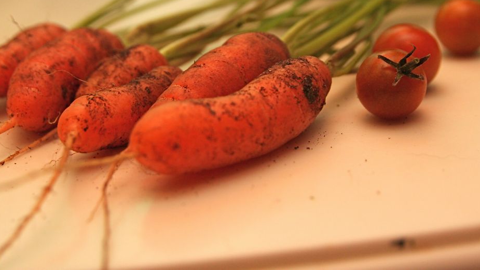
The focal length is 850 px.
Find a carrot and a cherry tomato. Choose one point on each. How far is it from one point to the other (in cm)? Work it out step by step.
Carrot: at (233, 120), depth ~ 26.8 cm
Cherry tomato: at (410, 40), depth ~ 32.6 cm
Difference in the image plane ~ 7.1 cm
Depth difference = 32.6 - 26.8 = 5.8 cm
Total distance = sqrt(difference in the image plane**2 + depth difference**2) = sqrt(7.1**2 + 5.8**2) = 9.2 cm
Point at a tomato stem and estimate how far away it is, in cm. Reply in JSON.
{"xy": [406, 66], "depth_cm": 28.7}
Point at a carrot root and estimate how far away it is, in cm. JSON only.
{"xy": [103, 160], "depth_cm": 25.1}
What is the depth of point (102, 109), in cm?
28.1
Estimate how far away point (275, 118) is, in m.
0.274
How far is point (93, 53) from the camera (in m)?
0.329
